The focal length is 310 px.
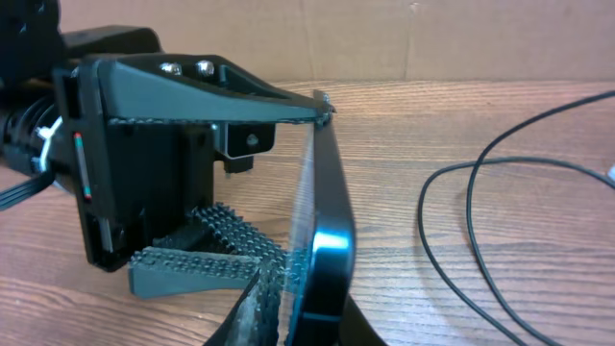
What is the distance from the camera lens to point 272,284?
0.08 m

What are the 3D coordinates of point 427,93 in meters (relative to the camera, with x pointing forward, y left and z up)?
(0.464, -0.183, 0.116)

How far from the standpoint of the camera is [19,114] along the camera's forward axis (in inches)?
6.06

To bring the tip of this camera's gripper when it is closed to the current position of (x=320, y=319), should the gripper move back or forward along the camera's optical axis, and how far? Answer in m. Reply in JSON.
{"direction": "back", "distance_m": 0.037}

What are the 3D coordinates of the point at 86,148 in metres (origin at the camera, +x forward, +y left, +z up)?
(0.124, 0.087, 0.009)

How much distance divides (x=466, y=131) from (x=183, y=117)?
39.4cm

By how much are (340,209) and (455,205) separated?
0.34m

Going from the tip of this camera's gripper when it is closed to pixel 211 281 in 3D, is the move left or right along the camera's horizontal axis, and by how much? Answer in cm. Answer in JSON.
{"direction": "left", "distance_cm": 4.2}

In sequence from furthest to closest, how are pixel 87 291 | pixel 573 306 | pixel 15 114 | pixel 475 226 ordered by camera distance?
pixel 87 291 → pixel 475 226 → pixel 573 306 → pixel 15 114

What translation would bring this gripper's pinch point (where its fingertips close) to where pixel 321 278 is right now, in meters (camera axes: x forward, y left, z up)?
(-0.040, -0.003, 0.016)

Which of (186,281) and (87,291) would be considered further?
(87,291)

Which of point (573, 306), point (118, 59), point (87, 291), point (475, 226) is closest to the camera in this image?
point (118, 59)

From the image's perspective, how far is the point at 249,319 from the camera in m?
0.06

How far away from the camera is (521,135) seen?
0.39 m

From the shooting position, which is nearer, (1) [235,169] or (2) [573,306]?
(1) [235,169]

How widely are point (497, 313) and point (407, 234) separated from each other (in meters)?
0.10

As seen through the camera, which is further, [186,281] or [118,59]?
[186,281]

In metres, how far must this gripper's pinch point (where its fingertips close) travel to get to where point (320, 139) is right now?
0.04

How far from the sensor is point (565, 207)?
0.33 metres

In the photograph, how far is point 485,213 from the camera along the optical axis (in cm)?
33.9

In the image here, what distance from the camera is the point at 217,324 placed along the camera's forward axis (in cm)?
31.6

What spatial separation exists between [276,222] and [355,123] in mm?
186

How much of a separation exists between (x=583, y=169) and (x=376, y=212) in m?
0.24

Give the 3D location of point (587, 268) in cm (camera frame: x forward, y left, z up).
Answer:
(29.2, -26.7, -9.2)

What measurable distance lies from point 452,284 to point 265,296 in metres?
0.28

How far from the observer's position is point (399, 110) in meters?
0.45

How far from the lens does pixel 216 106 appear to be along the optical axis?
0.11 metres
